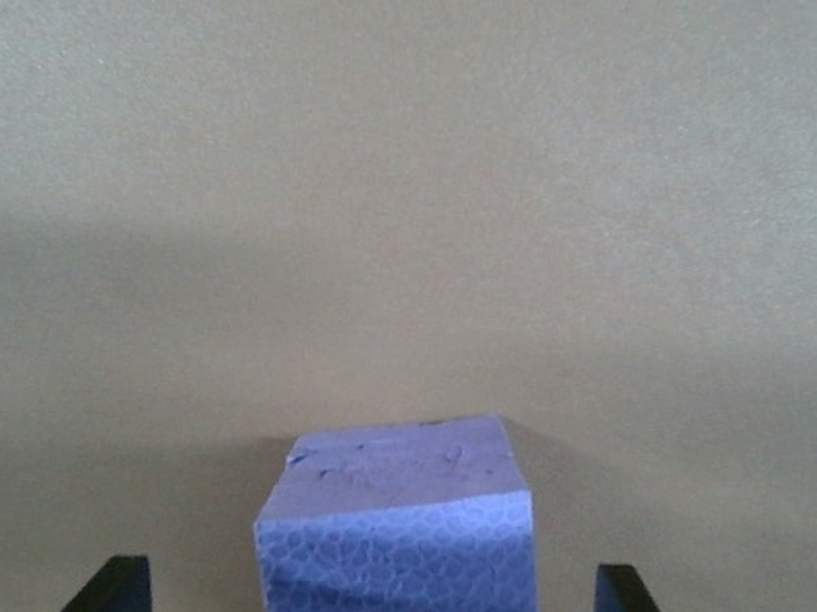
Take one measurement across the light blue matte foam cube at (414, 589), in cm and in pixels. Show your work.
Real size ≈ 5.7 cm
Opposite edges: (265, 606), (534, 576)
Size in the image = sqrt((534 - 265)^2 + (606 - 576)^2) = 271 px
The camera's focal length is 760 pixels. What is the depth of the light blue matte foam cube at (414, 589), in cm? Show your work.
Depth = focal length * real size / size in the image = 760 * 5.7 / 271 = 16.0 cm
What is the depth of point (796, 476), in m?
0.223
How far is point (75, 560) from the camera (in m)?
0.222
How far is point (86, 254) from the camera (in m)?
0.211
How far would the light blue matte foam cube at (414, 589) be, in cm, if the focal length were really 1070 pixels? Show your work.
Depth = focal length * real size / size in the image = 1070 * 5.7 / 271 = 22.5 cm
